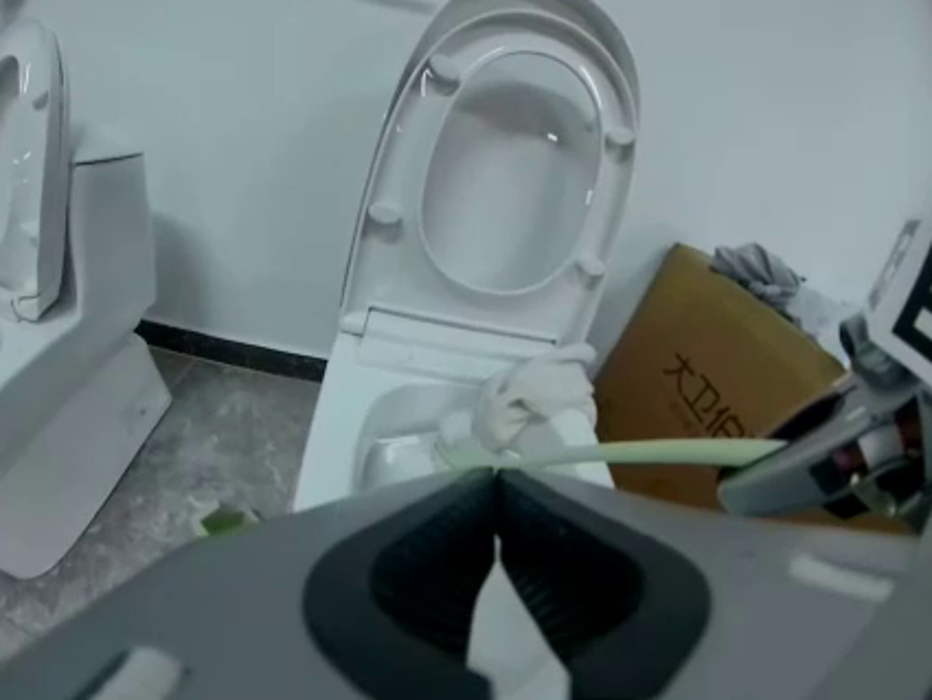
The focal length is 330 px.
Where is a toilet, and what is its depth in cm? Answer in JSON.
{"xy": [492, 207], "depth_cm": 48.1}
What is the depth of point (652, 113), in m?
0.637
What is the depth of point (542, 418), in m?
0.447
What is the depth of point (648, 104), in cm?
62.7
